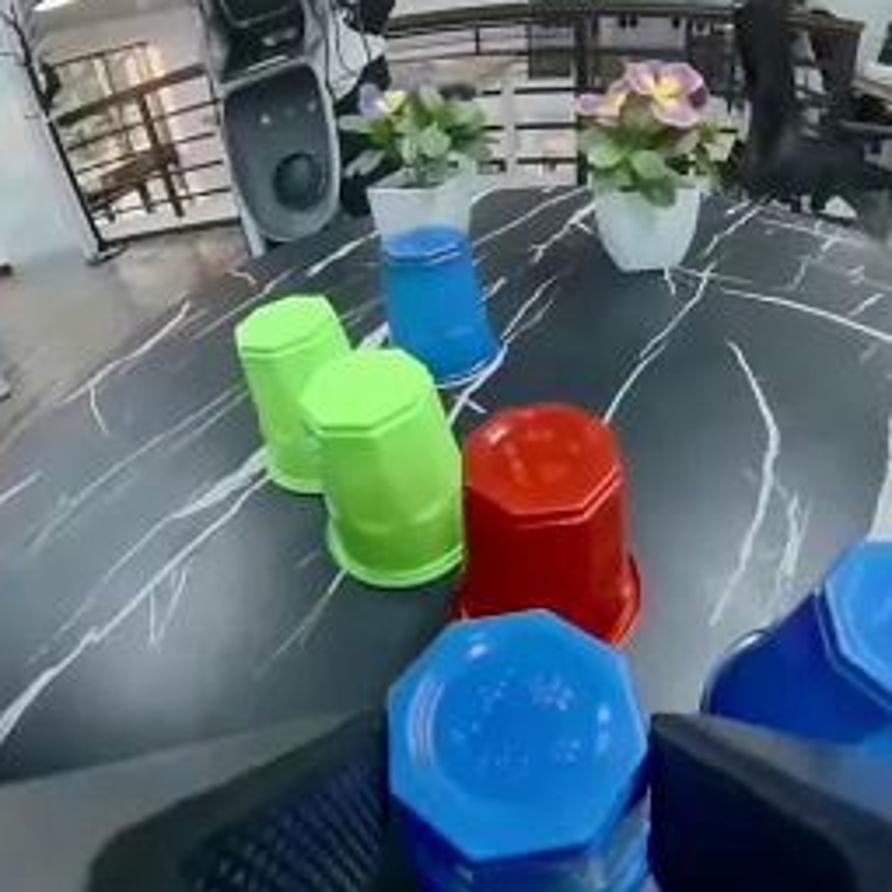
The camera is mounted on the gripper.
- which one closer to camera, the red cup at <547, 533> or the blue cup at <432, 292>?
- The red cup
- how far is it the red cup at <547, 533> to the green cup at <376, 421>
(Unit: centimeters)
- ~7.2 centimeters
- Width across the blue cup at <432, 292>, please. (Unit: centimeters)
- ~5.2 centimeters
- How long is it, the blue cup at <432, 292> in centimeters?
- ~8.8 centimeters
